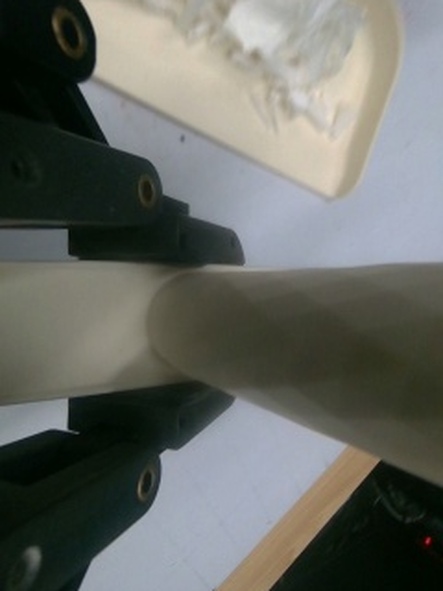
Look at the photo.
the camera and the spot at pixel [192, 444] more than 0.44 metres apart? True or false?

False

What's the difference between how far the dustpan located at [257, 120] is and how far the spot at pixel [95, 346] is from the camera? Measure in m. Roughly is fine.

About 0.12 metres

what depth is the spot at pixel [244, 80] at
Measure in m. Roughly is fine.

About 0.19 metres

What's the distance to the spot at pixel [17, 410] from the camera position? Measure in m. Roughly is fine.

About 0.17 metres

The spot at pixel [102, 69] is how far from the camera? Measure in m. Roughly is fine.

About 0.15 metres

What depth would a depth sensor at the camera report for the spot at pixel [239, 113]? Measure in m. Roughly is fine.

About 0.19 metres

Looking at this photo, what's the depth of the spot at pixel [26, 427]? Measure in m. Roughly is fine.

About 0.17 metres

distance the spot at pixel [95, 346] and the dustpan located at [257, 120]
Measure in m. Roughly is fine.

About 0.16 metres

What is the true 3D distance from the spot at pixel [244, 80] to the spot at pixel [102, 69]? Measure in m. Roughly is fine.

About 0.07 metres

